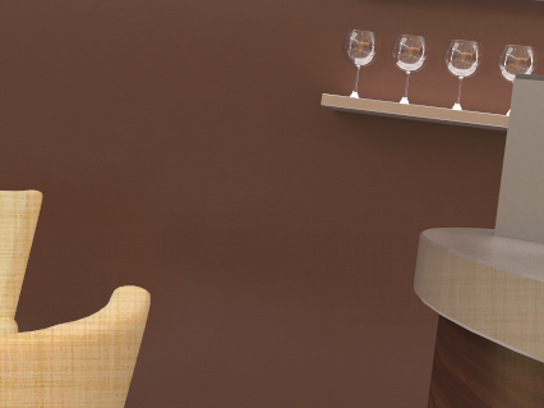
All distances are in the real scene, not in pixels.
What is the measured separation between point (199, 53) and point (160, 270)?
75 cm

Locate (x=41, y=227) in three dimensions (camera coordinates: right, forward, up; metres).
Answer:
(-0.80, 3.90, -0.08)

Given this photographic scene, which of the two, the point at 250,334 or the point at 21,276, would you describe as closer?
the point at 21,276

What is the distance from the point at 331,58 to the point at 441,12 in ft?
1.26

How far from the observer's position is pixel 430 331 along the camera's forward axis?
3.72m

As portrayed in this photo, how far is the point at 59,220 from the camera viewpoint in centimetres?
390

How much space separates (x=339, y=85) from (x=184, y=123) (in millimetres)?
540

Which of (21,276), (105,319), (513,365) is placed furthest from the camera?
(21,276)

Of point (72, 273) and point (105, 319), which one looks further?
point (72, 273)

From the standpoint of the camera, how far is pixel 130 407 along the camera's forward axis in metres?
3.90

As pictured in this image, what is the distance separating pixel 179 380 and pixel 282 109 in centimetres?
98

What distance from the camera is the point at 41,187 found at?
3.90m

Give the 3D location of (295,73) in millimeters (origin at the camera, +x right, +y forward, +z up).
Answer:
(79, 3800, 437)

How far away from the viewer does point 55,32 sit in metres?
3.87

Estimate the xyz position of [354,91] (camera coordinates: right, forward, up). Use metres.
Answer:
(0.26, 3.64, 0.36)

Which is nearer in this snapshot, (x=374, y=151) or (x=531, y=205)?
(x=531, y=205)

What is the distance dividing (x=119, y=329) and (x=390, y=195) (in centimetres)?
254

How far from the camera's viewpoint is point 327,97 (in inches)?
139

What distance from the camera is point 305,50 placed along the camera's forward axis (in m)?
3.79

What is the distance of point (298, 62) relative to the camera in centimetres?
380

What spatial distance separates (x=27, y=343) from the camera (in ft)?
3.77

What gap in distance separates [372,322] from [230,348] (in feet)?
1.58

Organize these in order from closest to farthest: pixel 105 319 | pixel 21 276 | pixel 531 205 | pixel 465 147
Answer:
pixel 105 319 < pixel 531 205 < pixel 21 276 < pixel 465 147
